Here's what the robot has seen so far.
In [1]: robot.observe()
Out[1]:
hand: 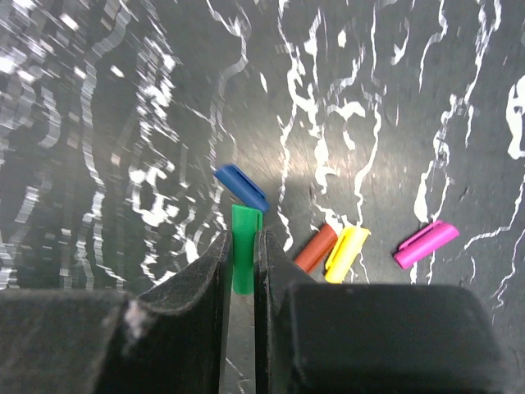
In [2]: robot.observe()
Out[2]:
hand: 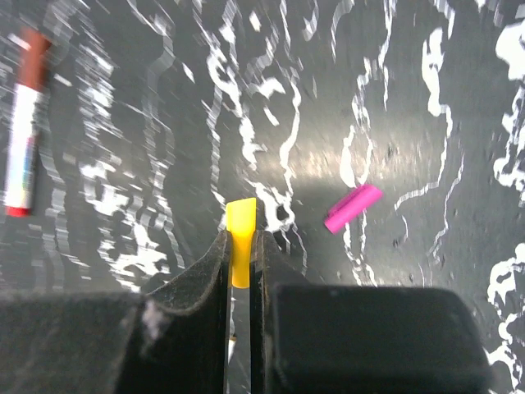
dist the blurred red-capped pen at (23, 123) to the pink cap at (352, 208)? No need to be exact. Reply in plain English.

Straight-line distance, the blurred red-capped pen at (23, 123) to the pink cap at (352, 208): 10in.

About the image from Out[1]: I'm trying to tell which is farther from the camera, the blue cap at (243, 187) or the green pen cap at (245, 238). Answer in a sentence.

Of the blue cap at (243, 187) and the green pen cap at (245, 238), the camera is farther from the blue cap.

